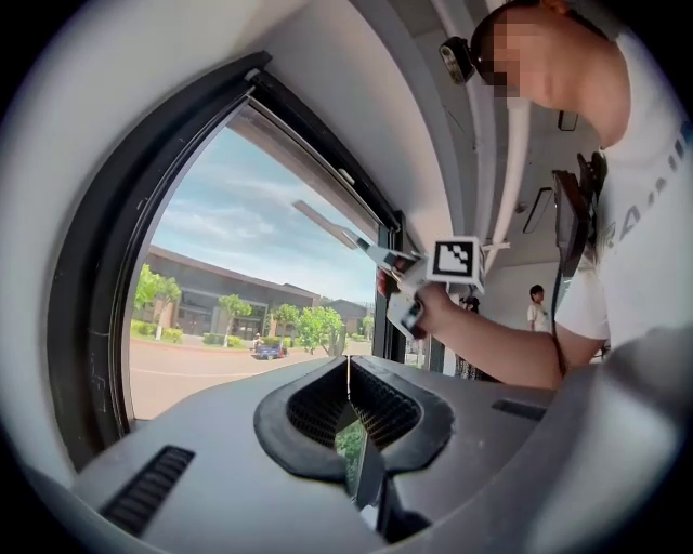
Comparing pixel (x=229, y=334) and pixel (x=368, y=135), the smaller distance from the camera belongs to pixel (x=229, y=334).
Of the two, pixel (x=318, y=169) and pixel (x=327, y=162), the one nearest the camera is pixel (x=327, y=162).
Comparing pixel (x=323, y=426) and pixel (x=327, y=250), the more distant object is pixel (x=327, y=250).
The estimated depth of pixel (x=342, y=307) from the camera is 23.2 inches.
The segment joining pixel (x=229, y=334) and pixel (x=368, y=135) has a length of 28.9 inches.
